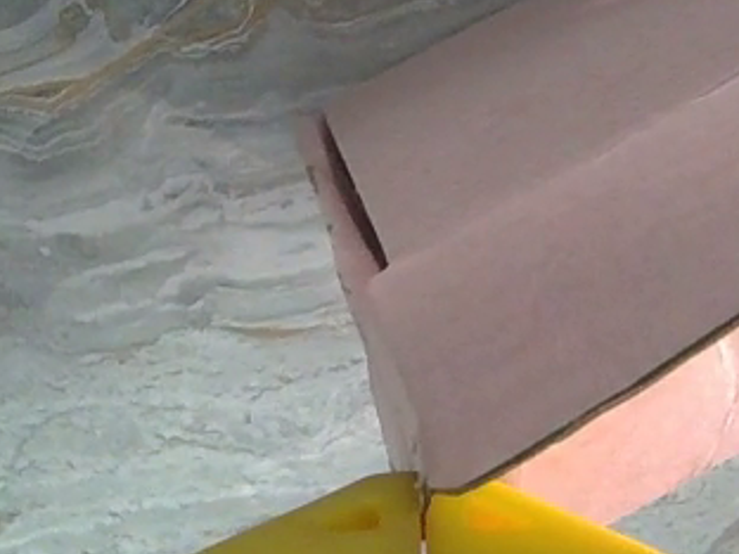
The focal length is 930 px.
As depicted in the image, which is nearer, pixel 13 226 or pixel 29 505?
pixel 13 226

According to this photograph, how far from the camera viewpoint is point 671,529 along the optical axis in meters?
0.276

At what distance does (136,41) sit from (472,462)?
166mm

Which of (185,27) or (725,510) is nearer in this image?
(185,27)

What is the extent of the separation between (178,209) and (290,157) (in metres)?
0.031

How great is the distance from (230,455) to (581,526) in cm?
18.8

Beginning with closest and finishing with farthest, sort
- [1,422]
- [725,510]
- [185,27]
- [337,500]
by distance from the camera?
[337,500], [185,27], [1,422], [725,510]

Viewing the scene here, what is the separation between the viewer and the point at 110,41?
8.62 inches

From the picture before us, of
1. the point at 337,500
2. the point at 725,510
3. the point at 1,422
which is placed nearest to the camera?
the point at 337,500

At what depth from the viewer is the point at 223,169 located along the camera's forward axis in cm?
23.1

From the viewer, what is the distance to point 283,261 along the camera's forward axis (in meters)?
0.240

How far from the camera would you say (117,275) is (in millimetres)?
238

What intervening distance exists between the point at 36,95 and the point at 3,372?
7.2cm

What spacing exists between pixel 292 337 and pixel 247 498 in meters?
0.048

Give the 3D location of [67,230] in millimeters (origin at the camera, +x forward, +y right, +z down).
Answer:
(233, -75, -12)

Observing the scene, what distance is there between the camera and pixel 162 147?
0.228 m

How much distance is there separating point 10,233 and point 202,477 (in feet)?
0.268

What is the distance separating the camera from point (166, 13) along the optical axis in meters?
0.218

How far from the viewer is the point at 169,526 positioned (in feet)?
0.857

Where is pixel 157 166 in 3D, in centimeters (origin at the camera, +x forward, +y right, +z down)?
(23.0, -5.2, -2.7)

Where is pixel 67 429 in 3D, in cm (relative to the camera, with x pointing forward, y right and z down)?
(25.0, -7.8, 3.9)

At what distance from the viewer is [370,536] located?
7.9 cm
